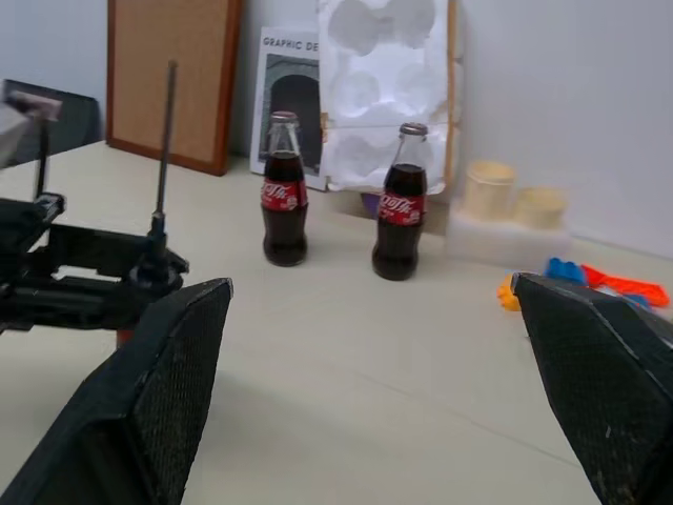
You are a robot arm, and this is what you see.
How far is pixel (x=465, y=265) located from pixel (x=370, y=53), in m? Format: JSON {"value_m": 0.334}
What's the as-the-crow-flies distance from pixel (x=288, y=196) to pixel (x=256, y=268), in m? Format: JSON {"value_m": 0.099}
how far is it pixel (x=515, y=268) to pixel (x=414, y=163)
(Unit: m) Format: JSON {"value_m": 0.207}
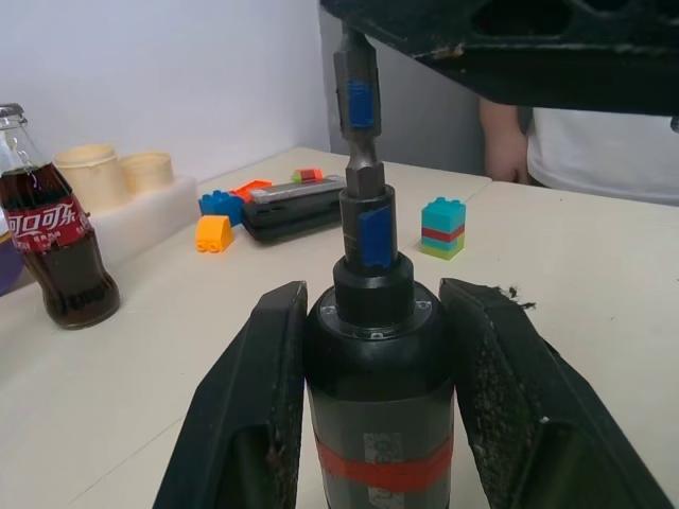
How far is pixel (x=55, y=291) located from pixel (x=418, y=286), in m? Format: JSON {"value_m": 0.356}
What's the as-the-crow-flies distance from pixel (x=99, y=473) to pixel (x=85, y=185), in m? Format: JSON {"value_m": 0.314}
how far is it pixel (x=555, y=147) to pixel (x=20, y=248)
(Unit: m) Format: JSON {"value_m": 0.691}
